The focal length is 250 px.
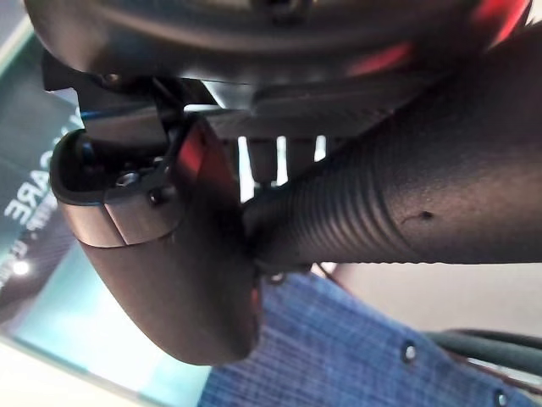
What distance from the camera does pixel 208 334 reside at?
7.4cm

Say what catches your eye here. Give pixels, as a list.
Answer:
- ribbed handle (399, 212)

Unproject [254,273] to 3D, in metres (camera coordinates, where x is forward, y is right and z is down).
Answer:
(0.087, -0.006, 0.021)

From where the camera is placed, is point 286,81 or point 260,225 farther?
point 260,225

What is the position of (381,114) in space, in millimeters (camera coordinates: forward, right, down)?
(74, 32, -28)

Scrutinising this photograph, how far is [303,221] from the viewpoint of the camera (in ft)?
0.220

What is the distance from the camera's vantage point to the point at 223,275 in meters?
0.070

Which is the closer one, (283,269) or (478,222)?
(478,222)

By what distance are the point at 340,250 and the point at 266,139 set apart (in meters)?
0.057

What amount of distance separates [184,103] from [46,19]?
0.027m

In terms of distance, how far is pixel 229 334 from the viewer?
7.7 centimetres

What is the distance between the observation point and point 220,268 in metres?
0.068

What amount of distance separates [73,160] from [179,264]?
0.116ft

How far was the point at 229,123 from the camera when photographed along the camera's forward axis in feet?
0.286

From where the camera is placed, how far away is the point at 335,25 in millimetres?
45

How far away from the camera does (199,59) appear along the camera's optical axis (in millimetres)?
47

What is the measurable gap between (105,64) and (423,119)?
5.9 cm

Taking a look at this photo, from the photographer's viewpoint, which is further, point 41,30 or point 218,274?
point 218,274
